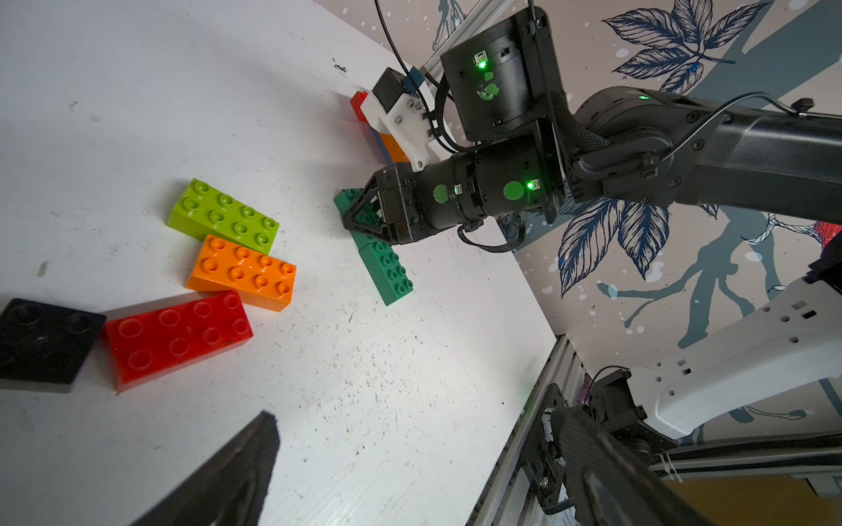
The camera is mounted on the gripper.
[request] Lateral offset, tool tip to the orange brick near (232, 267)? I need it in meters.
[reply] 0.129 left
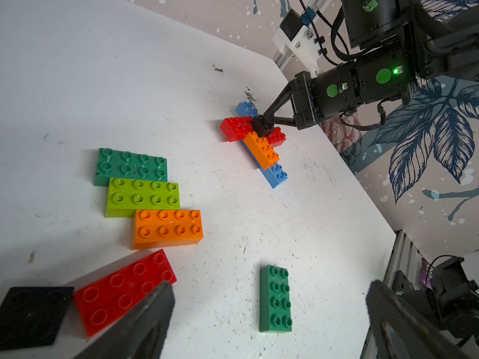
[request] Lateral offset, tool tip to the lime brick near (132, 195)? I need it in meters.
[reply] 0.136 left
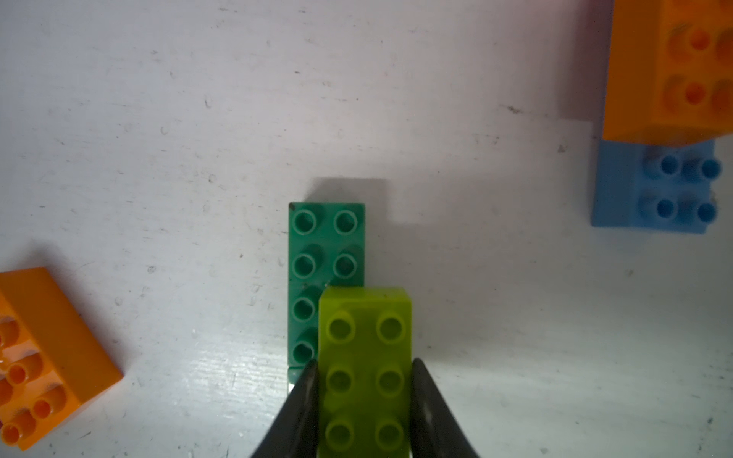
[request] Lateral offset, tool tip to the orange brick near (668, 83)? I need it in meters.
[reply] 0.097 right
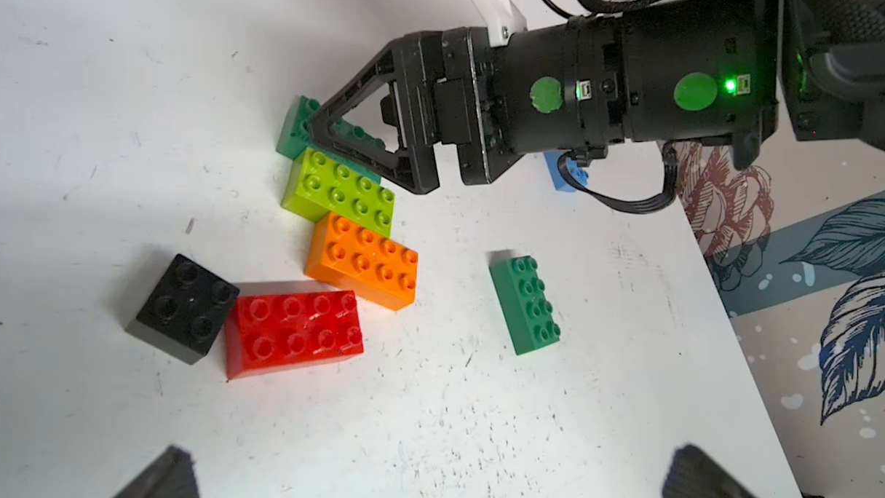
[request] Lateral offset, tool tip to the orange brick near (361, 263)? I need it in meters.
[reply] 0.037 left
